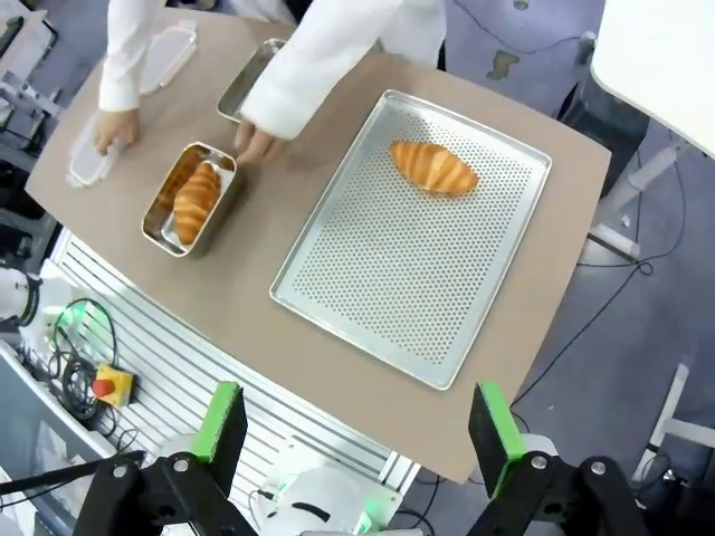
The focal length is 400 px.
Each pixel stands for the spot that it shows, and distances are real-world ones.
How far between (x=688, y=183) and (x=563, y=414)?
1202 mm

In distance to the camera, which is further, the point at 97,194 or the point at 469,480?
the point at 469,480

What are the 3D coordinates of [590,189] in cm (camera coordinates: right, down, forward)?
(38.2, -14.2, 58.5)

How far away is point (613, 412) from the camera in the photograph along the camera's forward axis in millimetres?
1303

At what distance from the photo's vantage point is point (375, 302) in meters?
0.601

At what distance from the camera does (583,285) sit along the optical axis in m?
1.412

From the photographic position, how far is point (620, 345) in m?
1.346

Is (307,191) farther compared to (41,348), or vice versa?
(41,348)

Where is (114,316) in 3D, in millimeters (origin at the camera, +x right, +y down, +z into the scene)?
(-567, 95, 822)

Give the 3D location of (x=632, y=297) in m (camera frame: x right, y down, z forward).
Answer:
(1.095, 0.088, 1.367)

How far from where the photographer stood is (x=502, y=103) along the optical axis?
63.2cm

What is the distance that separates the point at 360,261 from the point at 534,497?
54.1 centimetres

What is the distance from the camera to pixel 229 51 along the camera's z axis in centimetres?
73.9

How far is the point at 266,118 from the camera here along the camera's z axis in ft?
1.705

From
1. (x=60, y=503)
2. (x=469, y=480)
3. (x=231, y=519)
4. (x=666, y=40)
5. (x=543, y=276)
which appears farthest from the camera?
(x=469, y=480)

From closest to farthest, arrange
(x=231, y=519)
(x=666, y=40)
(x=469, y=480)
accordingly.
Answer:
(x=231, y=519) < (x=666, y=40) < (x=469, y=480)

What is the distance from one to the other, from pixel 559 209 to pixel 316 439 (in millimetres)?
582

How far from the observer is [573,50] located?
160.1 centimetres

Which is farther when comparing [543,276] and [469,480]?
[469,480]

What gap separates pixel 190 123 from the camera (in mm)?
717

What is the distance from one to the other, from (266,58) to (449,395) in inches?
26.65

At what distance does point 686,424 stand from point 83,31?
13.835ft

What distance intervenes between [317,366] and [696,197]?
185.2 centimetres
